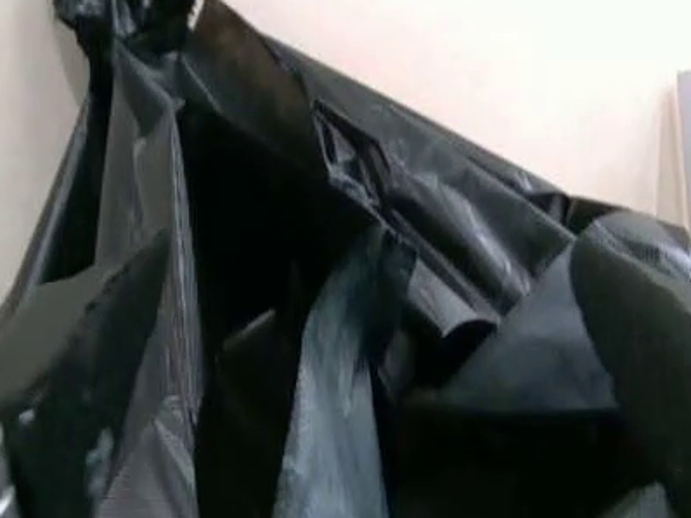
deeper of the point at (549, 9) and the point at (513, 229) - the point at (549, 9)
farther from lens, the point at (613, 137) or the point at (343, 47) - the point at (613, 137)
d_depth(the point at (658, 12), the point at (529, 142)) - 0.13 metres
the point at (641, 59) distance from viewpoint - 0.65 metres
